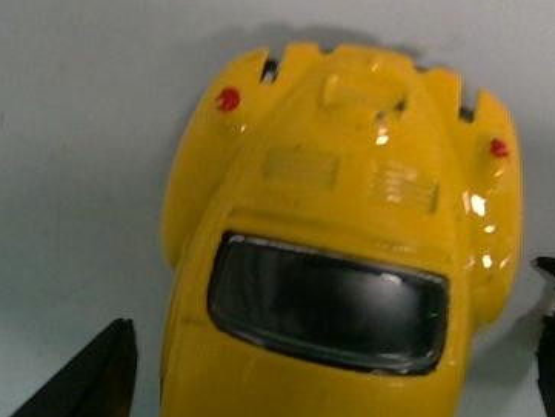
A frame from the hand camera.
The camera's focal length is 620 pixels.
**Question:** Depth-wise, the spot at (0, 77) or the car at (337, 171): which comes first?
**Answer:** car at (337, 171)

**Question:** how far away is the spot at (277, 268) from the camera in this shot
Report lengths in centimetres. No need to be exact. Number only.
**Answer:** 7

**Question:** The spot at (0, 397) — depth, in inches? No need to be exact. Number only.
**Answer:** 5

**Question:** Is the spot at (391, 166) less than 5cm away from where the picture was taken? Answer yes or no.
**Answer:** No

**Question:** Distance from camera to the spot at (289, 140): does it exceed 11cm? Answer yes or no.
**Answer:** No

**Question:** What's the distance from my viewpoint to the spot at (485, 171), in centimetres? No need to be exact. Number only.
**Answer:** 8

